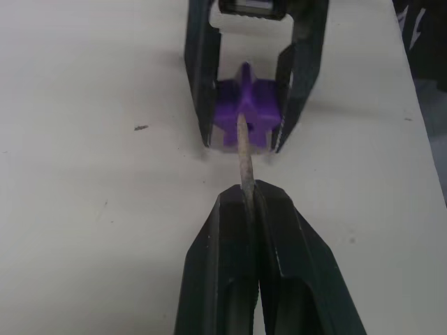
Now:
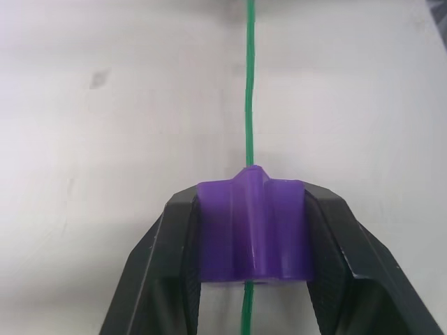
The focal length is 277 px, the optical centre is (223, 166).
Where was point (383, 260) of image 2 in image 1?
on the gripper
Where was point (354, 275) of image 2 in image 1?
on the gripper
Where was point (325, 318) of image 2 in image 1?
on the gripper
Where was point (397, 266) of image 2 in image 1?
on the gripper
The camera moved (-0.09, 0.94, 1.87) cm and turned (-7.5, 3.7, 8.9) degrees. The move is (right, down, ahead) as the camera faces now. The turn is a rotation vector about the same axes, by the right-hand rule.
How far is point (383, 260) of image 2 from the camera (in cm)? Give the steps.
In image 1: it moves with the camera, so can't triangulate
Estimated depth ≈ 6.0 cm
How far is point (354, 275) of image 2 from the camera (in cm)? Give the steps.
In image 1: it moves with the camera, so can't triangulate
Estimated depth ≈ 5.7 cm
